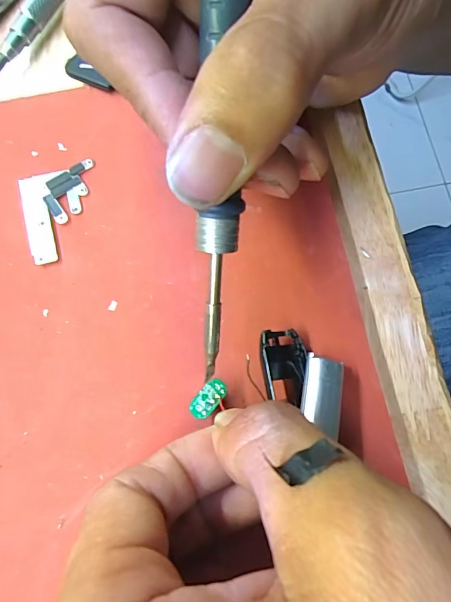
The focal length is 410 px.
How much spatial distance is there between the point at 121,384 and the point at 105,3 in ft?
0.349

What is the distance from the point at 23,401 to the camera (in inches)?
5.42

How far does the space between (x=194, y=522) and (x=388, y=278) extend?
0.346ft

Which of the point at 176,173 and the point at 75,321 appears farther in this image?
the point at 75,321

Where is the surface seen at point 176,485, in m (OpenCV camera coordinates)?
(-0.012, 0.047, 0.103)

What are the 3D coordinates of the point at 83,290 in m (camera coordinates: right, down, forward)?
(-0.051, -0.004, 0.147)

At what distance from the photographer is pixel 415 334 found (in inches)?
5.74

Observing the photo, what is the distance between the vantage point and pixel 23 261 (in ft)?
0.486

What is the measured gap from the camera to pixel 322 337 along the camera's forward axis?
139mm

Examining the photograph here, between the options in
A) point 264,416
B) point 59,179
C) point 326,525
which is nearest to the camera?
point 326,525

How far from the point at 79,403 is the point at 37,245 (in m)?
0.059

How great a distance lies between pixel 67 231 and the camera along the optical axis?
0.153m

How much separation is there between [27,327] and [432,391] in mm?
143

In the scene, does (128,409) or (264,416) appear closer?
(264,416)

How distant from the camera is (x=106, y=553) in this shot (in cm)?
7.4

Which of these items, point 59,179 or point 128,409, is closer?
point 128,409

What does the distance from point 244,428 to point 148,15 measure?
0.100m

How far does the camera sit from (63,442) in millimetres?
133

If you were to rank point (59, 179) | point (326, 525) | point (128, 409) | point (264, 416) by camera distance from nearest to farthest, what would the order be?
point (326, 525), point (264, 416), point (128, 409), point (59, 179)

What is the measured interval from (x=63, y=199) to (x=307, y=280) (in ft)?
0.316

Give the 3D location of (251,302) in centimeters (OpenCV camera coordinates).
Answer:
(0.9, 0.1, 14.4)

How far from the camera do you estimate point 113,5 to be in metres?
0.094

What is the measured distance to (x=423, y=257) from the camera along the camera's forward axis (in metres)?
0.283
